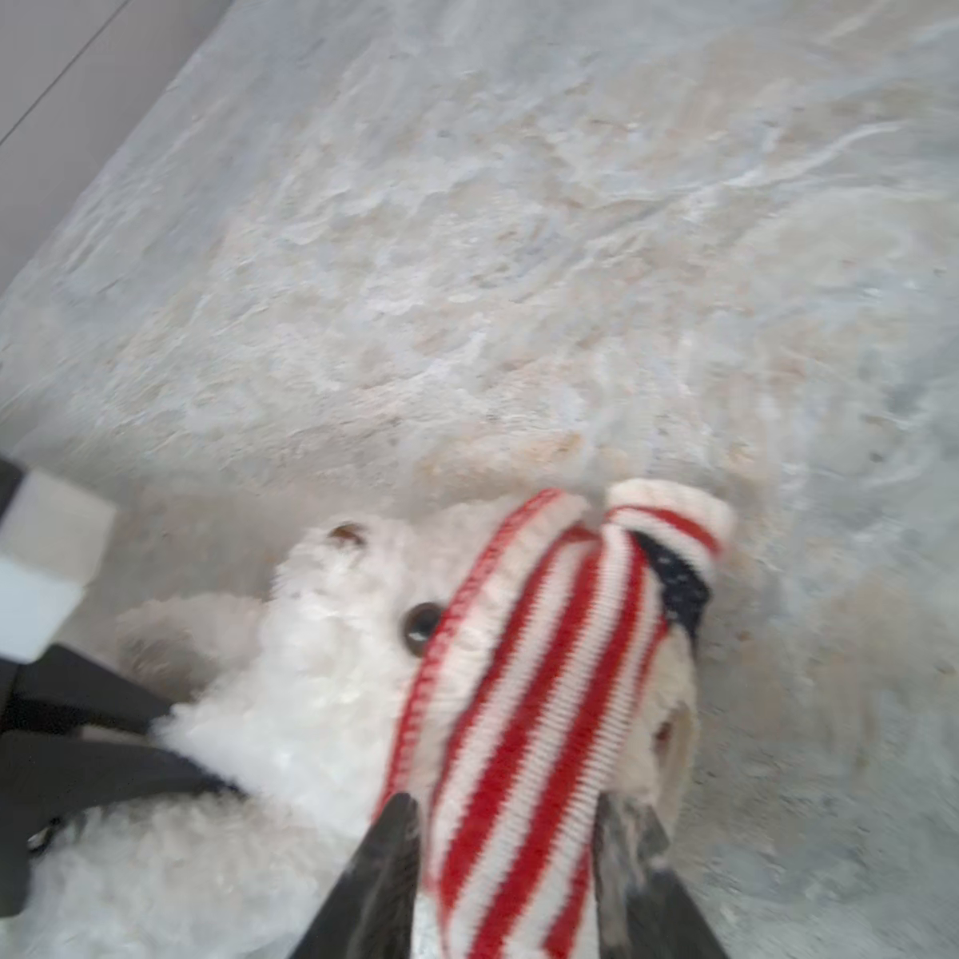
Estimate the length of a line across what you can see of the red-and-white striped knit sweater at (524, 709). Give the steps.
Real span ≈ 5.9 cm
Opposite edges: (417, 675), (624, 741)
Apparent span = √((624 − 417)² + (741 − 675)²) = 217 px
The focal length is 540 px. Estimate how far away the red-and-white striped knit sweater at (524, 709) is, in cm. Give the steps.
Depth = focal length × real span / apparent span = 540 × 5.9 / 217 = 14.7 cm
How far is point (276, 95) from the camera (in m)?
0.489
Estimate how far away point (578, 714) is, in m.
0.146
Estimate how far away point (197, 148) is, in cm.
49.5
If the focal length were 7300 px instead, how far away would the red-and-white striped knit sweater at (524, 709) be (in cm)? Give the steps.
Depth = focal length × real span / apparent span = 7300 × 5.9 / 217 = 198.5 cm
